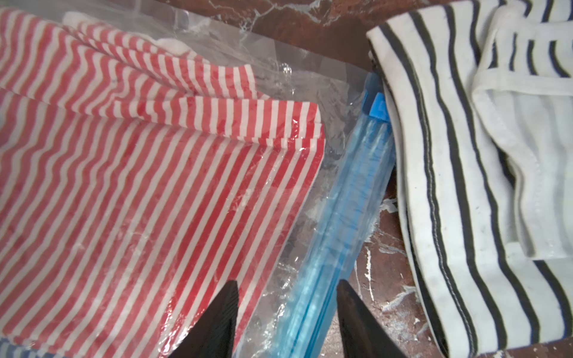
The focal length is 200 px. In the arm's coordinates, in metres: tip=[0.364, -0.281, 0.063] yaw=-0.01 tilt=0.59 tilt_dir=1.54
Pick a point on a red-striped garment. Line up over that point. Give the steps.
Red-striped garment: pixel (158, 172)
Going straight down, the gripper lands at: (284, 261)
Gap right in the picture: about -0.081 m
Gap up in the picture: about 0.057 m
Picture right, in the arm's axes = (cos(yaw), sin(yaw)) = (cos(-0.01), sin(-0.01)) = (1.000, -0.010)
Picture up, in the arm's axes = (-sin(yaw), cos(yaw)) = (0.010, 1.000)
Move = gap right * picture right + gap up * picture up = -0.081 * (1.000, -0.010) + 0.057 * (0.010, 1.000) = (-0.080, 0.058) m
Target = tip + move = (0.364, -0.281) + (-0.080, 0.058) = (0.284, -0.223) m
Distance to move = sqrt((-0.080)^2 + 0.058^2) = 0.099 m
Already lined up (within 0.02 m)? 0.099 >= 0.02, so no
